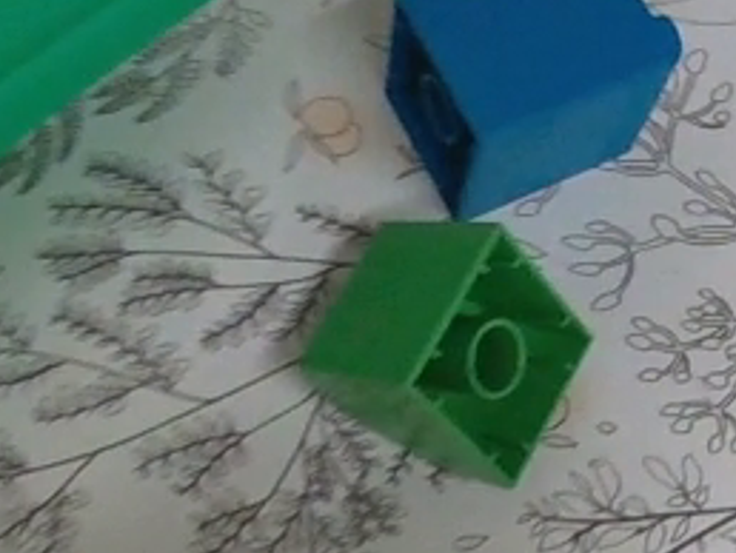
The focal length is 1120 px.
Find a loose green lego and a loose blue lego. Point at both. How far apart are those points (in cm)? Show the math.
Loose green lego: at (449, 346), depth: about 18.1 cm
Loose blue lego: at (529, 61), depth: about 18.3 cm
Difference in the image plane: about 4.9 cm
Depth difference = 18.3 - 18.1 = 0.2 cm
Distance = sqrt(difference in the image plane^2 + depth difference^2) = sqrt(4.9^2 + 0.2^2) = 4.9 cm
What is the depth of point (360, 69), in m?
0.217
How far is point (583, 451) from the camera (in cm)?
19.7
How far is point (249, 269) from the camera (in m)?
0.204
